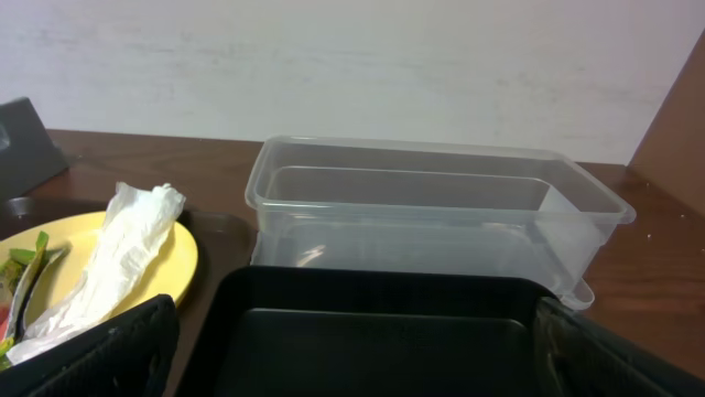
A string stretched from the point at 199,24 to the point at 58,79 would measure 24 cm.
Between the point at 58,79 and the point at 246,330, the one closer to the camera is the point at 246,330.
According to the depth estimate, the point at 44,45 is 52 cm from the camera.
